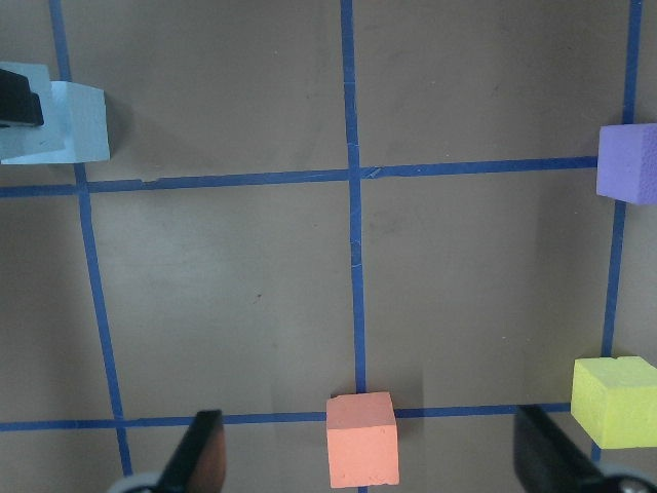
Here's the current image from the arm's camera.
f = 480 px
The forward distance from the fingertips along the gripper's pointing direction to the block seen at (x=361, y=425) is 24 cm.
